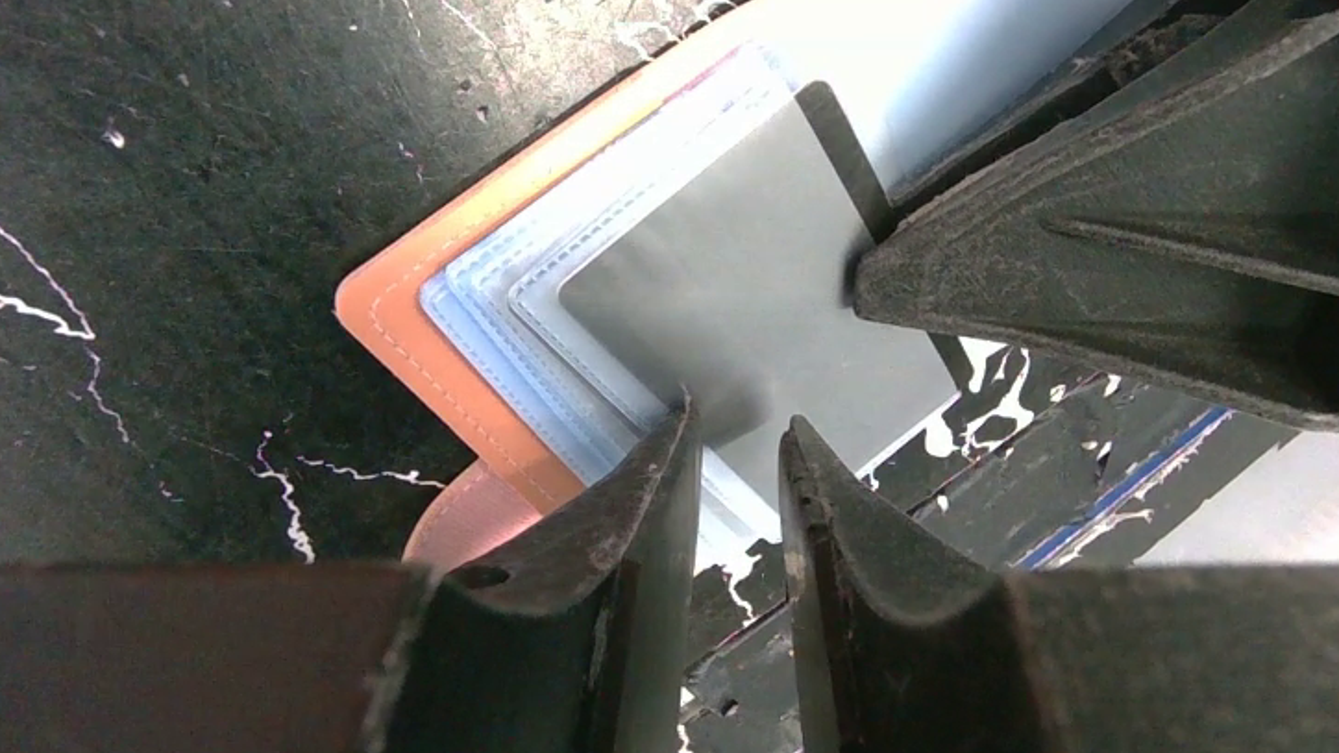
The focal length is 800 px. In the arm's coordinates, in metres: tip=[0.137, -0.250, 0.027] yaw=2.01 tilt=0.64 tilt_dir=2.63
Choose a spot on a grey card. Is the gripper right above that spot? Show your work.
Grey card: pixel (716, 285)
Spot straight below the gripper: (724, 415)
Offset right in the picture ≈ -0.002 m
Offset up in the picture ≈ 0.029 m
Picture right, in the arm's axes = (cos(yaw), sin(yaw)) = (cos(2.01), sin(2.01)) = (-0.425, 0.905)
Picture up, in the arm's axes = (-sin(yaw), cos(yaw)) = (-0.905, -0.425)
Move = offset right × picture right + offset up × picture up = -0.002 × (-0.425, 0.905) + 0.029 × (-0.905, -0.425) = (-0.025, -0.014) m
Goal = tip + move = (0.137, -0.250) + (-0.025, -0.014) = (0.112, -0.264) m
Length of the move = √((-0.025)² + (-0.014)²) = 0.029 m
Lined up (within 0.02 m)? 0.029 ≥ 0.02, so no
